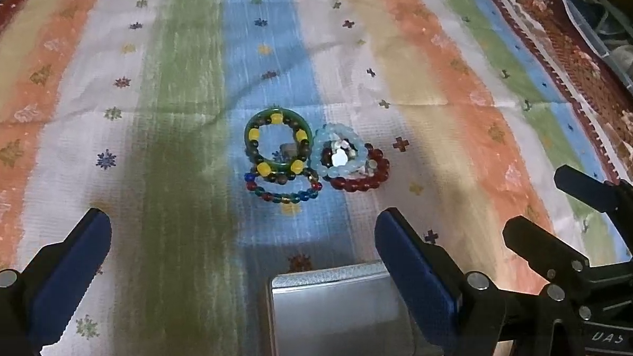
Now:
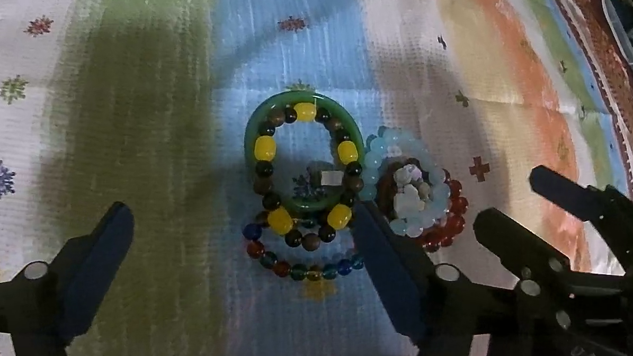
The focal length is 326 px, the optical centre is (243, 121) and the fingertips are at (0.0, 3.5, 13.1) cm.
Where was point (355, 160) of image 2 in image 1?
[305, 138]
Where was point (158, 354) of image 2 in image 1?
[198, 241]
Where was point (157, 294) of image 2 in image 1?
[199, 209]
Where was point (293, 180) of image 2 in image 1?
[272, 153]
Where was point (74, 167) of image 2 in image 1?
[152, 151]
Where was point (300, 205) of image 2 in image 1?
[276, 163]
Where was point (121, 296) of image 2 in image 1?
[178, 211]
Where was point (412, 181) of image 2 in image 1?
[342, 147]
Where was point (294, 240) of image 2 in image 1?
[271, 178]
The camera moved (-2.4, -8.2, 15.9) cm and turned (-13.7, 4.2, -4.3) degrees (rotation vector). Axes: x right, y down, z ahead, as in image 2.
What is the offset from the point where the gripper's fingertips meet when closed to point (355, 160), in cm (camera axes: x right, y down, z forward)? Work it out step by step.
Match in image 1: (305, 138)
Lens distortion: small
Without the rotation = (305, 138) rotated by (13.7, -4.2, 4.3) degrees = (283, 63)
Shift in y = 63 - 160 = -97 px
Pixels from centre = 63 - 121 = -58 px
Depth = (focal length · move down - pixels from centre · move ahead) / shift = (326 · (-8.2) - (-58) · 15.9) / (-97) = (-2673.2 - (-922.2)) / (-97) = -1751 / (-97) = 18.1 cm
Right of the camera ≈ 6.5 cm
Down from the camera ≈ 2.2 cm
From the fingertips = (right, down, depth) - fingertips = (6.5, 2.2, 18.1) - (0.0, 3.5, 13.1) = (6.5, -1.3, 5.0) cm
If I closed now, would that point be between the fingertips? no
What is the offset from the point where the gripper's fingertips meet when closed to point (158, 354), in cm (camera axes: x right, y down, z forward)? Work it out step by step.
Match in image 1: (198, 241)
Lens distortion: too large to triangulate
Depth by eye ≈ 13.1 cm
Right of the camera ≈ -4.3 cm
Down from the camera ≈ 11.9 cm
From the fingertips = (right, down, depth) - fingertips = (-4.3, 11.9, 13.1) - (0.0, 3.5, 13.1) = (-4.3, 8.4, 0.0) cm
If I closed now, would that point be between the fingertips? no
